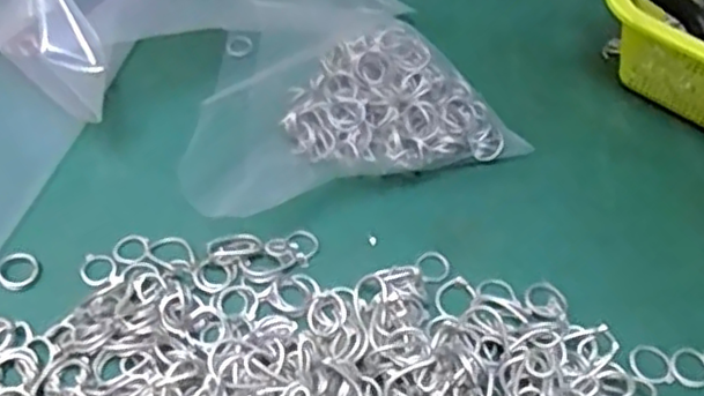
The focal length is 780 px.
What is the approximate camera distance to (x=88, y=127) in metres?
0.458

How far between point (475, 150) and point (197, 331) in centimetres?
19.2

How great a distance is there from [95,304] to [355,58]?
213 millimetres

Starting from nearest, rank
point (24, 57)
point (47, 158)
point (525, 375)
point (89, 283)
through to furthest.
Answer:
point (525, 375) < point (89, 283) < point (47, 158) < point (24, 57)

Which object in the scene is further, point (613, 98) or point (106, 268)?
point (613, 98)

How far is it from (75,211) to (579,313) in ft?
0.916

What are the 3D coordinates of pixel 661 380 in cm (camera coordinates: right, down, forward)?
(15.0, 8.9, 38.2)

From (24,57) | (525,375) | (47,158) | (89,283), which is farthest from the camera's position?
(24,57)

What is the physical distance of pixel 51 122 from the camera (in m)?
0.467

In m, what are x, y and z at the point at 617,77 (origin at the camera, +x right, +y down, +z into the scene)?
(0.175, -0.079, 0.515)

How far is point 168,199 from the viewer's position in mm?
431

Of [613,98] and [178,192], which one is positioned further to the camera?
[613,98]

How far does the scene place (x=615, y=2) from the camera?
0.470m

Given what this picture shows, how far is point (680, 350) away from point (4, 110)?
40.9cm

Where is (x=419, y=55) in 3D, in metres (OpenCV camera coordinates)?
(0.040, -0.085, 0.465)

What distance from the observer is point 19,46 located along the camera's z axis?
49.6cm

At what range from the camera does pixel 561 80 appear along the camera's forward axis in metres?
0.506

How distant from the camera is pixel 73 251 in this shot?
0.414 meters

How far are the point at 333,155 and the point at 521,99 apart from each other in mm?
125

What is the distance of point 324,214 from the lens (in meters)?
0.436

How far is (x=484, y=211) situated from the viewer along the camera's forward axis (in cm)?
44.9

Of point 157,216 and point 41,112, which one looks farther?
point 41,112

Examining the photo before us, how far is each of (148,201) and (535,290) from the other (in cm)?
21.7
